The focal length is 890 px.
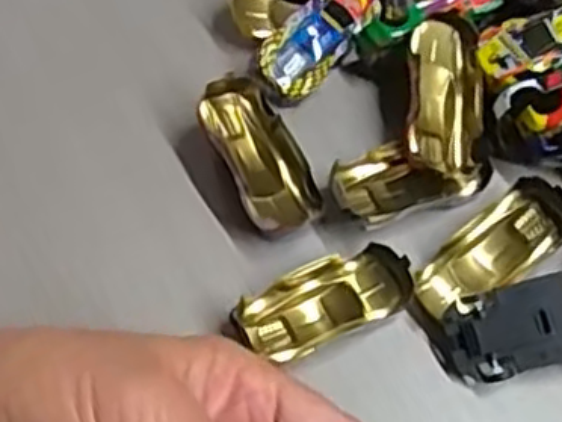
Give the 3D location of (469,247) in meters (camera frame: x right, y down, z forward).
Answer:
(0.070, 0.014, 0.339)

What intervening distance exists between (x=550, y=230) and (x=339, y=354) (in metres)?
0.093

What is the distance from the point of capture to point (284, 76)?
1.162ft

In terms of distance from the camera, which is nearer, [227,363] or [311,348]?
[227,363]

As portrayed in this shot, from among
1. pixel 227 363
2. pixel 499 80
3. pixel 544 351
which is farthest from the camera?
pixel 499 80

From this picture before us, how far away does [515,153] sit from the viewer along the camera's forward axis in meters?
0.350

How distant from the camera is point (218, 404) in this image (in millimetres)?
244

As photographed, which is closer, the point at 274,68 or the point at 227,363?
the point at 227,363

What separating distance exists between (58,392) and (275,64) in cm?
17.6

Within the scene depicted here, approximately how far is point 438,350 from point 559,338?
0.041 m

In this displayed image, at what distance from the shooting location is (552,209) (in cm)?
33.8

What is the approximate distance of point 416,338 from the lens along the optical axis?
1.069 feet

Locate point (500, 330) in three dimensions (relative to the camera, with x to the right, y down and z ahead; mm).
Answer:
(76, 41, 314)

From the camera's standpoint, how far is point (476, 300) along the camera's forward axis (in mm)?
316

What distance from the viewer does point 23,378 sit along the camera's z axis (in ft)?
0.737

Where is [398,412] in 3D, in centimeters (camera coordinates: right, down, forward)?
(4.1, 7.1, 31.8)

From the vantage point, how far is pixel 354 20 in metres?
0.362

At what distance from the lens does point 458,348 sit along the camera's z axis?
1.038 ft

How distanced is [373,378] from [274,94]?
0.117 meters

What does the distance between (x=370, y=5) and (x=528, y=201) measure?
0.102 m

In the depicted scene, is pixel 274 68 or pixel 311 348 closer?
pixel 311 348

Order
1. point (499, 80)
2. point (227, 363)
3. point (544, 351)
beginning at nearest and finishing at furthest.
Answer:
1. point (227, 363)
2. point (544, 351)
3. point (499, 80)

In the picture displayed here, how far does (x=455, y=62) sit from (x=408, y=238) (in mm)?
75
